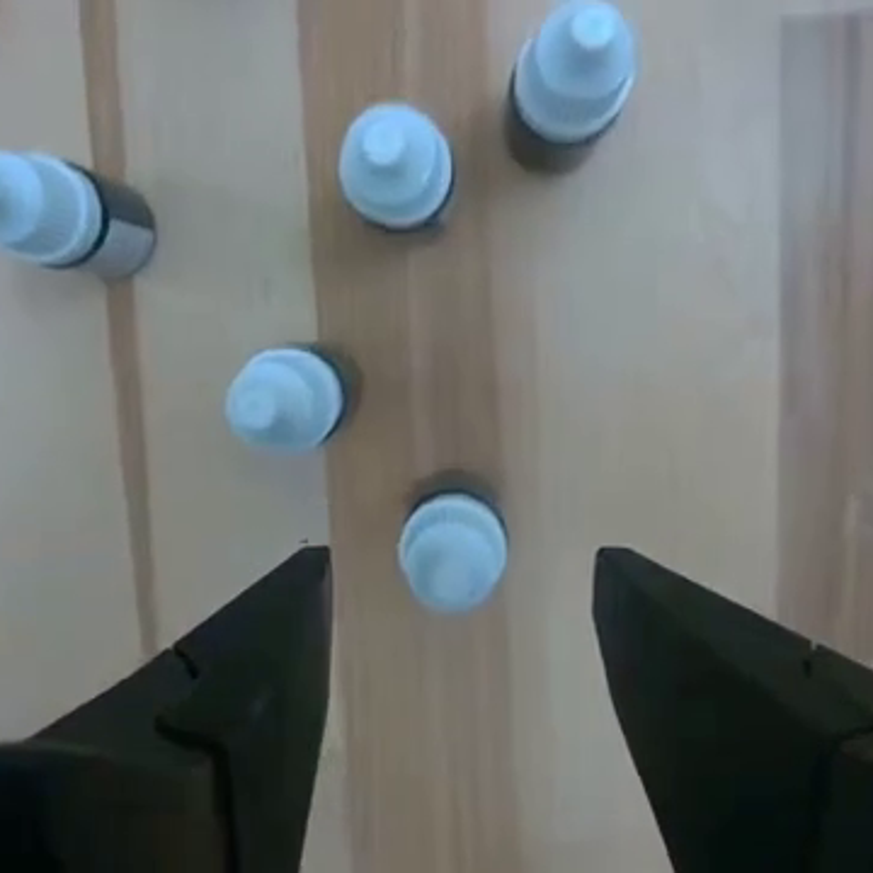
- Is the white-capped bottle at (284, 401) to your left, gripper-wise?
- yes
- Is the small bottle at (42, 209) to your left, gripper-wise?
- yes
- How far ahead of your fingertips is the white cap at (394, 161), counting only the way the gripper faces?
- Estimated 0.021 m.
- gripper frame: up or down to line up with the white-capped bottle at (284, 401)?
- You'd move up.
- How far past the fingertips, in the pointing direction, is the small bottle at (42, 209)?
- The small bottle at (42, 209) is 0.031 m ahead.
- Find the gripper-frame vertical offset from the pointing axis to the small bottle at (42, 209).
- It's 0.047 m up.
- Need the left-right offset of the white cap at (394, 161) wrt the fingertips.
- Looks like 0.010 m to the left.
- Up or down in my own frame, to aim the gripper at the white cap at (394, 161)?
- The gripper should go up.
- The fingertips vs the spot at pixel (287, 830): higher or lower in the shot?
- In the shot, the fingertips appear higher than the spot at pixel (287, 830).
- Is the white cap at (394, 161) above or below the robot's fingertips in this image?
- In the image, the white cap at (394, 161) is above the robot's fingertips.
